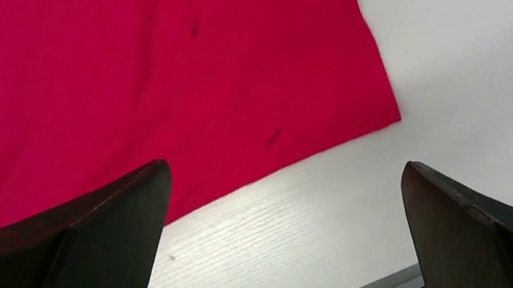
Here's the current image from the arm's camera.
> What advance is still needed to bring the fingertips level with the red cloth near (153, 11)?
Around 21.2cm
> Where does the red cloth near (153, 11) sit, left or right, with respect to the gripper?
Left
